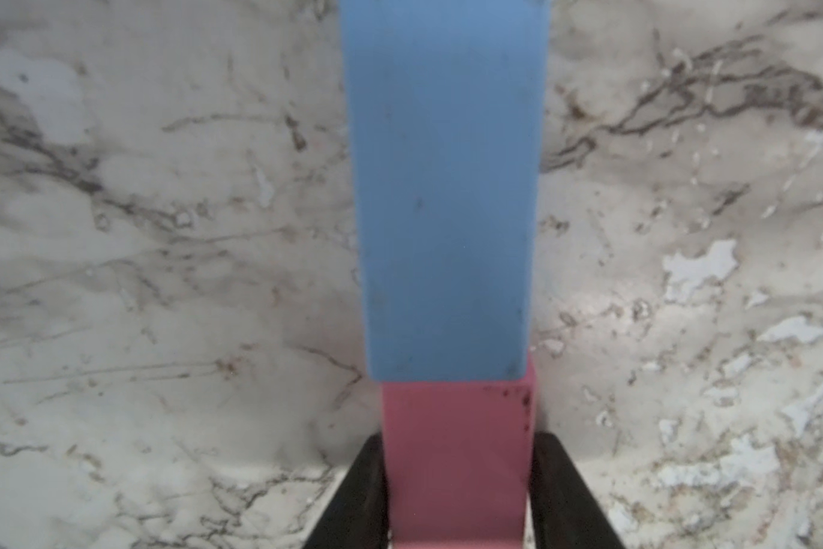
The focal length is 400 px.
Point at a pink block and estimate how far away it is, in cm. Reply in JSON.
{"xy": [457, 428], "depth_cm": 7.4}
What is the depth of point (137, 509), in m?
0.10
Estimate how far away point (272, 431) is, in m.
0.10
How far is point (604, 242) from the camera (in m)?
0.08
